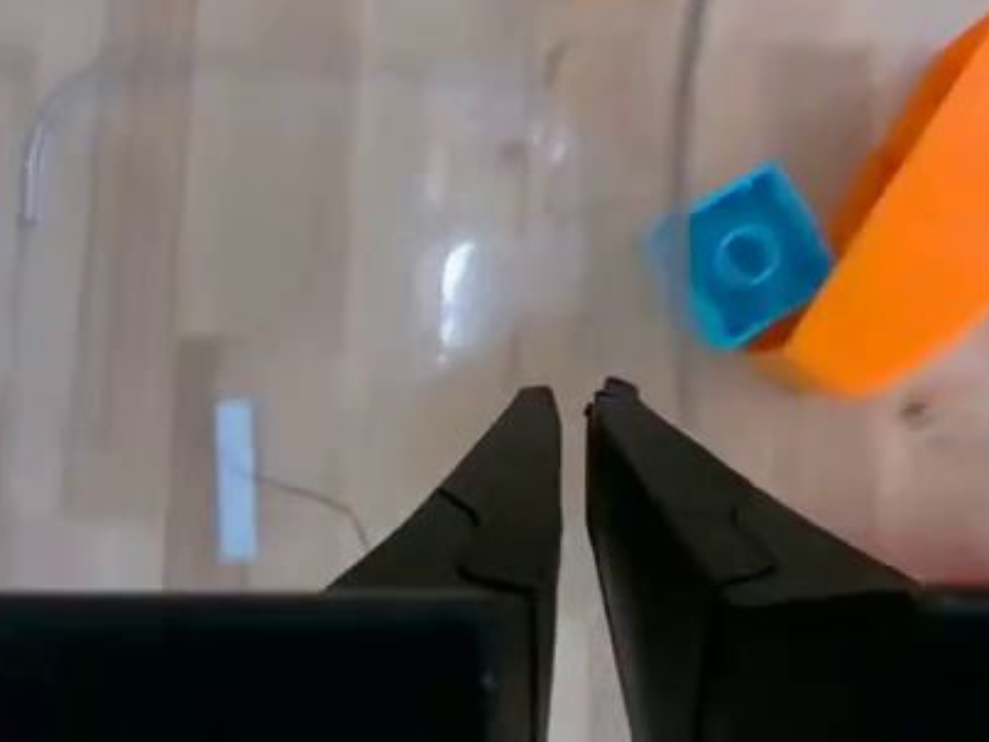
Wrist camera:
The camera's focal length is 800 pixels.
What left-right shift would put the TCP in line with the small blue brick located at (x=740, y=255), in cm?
right by 4.2
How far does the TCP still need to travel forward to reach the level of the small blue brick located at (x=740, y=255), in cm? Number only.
7.8
